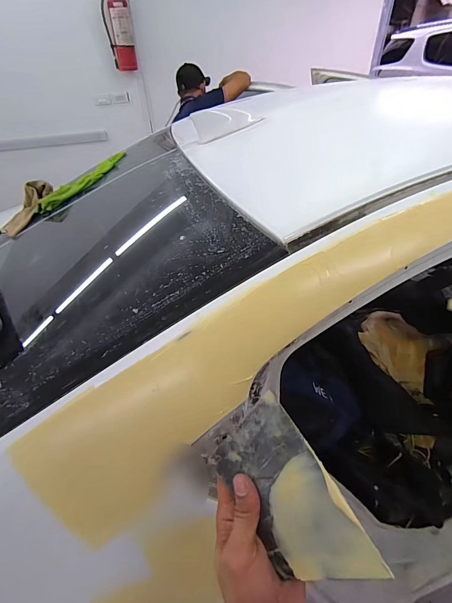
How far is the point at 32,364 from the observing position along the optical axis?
1.565 feet

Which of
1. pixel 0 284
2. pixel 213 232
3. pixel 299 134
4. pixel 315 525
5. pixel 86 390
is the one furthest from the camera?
pixel 0 284

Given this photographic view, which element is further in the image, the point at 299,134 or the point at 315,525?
the point at 299,134

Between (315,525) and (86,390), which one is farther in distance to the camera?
(86,390)

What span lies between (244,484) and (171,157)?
2.592 ft

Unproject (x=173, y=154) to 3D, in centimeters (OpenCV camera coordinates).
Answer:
(-14.0, -39.2, 84.8)

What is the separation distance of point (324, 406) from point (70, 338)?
65.8cm

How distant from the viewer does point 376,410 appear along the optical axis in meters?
1.014

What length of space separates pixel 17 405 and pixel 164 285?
265mm

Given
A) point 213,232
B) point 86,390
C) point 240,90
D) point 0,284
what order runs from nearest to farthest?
point 86,390, point 213,232, point 0,284, point 240,90

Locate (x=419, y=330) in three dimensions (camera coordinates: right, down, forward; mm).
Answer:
(726, 110, 1198)

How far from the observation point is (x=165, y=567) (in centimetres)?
51.7

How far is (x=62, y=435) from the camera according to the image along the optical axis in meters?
0.398

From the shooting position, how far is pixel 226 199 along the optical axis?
57.1 cm

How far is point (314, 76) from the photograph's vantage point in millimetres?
2239

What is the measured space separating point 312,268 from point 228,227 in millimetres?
159

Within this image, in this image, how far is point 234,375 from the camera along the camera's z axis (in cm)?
41.7

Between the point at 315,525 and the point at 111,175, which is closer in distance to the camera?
the point at 315,525

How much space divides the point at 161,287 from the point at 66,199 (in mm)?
673

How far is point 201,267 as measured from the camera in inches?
18.62

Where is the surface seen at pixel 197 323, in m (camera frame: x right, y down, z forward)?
(-0.036, 0.029, 0.410)

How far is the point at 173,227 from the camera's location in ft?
1.853

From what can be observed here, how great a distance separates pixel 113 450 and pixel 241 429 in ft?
0.773
